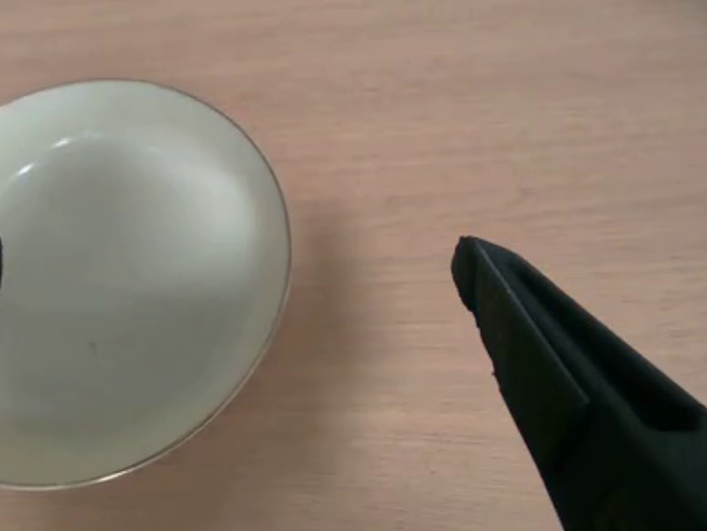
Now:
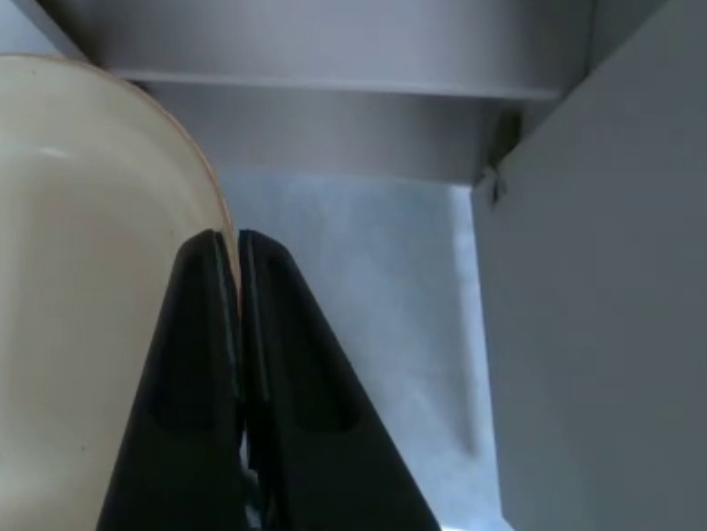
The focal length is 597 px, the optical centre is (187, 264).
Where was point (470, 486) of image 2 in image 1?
out of view
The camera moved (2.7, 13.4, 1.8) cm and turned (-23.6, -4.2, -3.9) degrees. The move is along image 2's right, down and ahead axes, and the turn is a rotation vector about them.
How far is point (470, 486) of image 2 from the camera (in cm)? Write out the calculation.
Match in image 1: out of view, so can't triangulate
Depth by eye ≈ 81.1 cm
